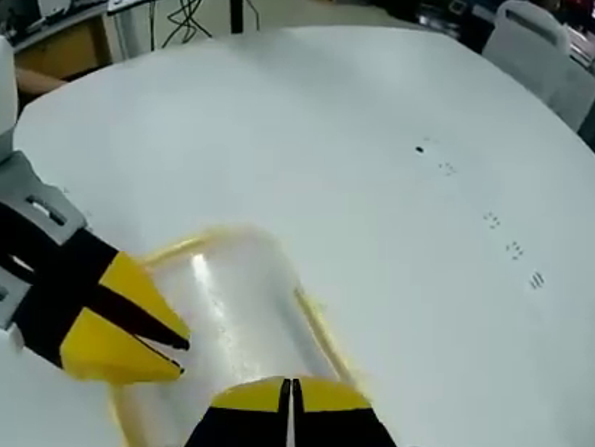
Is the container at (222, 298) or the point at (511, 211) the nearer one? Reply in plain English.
Looking at the container at (222, 298) and the point at (511, 211), the camera sits closer to the container at (222, 298).
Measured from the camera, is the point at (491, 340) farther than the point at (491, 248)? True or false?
false
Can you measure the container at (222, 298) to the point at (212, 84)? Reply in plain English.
The container at (222, 298) and the point at (212, 84) sit about 35.1 cm from each other.
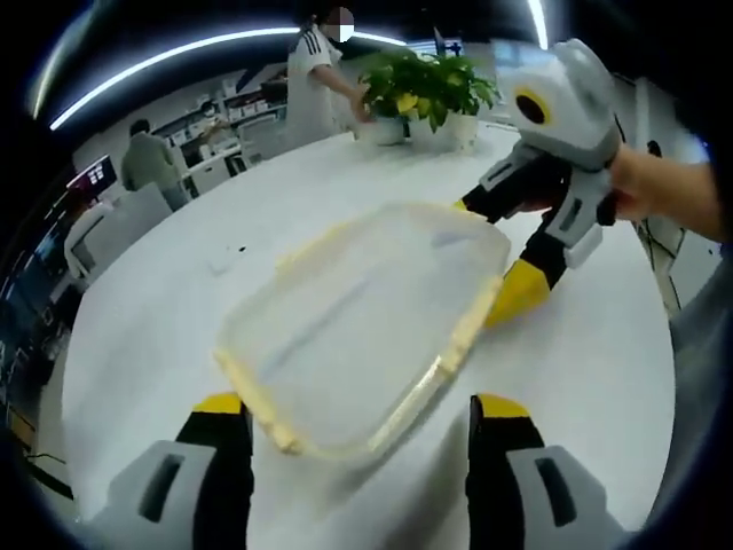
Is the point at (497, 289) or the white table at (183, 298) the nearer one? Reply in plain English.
Looking at the point at (497, 289) and the white table at (183, 298), the camera sits closer to the point at (497, 289).
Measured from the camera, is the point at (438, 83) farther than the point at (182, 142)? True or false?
false
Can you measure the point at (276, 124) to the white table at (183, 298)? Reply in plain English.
The point at (276, 124) and the white table at (183, 298) sit about 263.7 cm from each other.
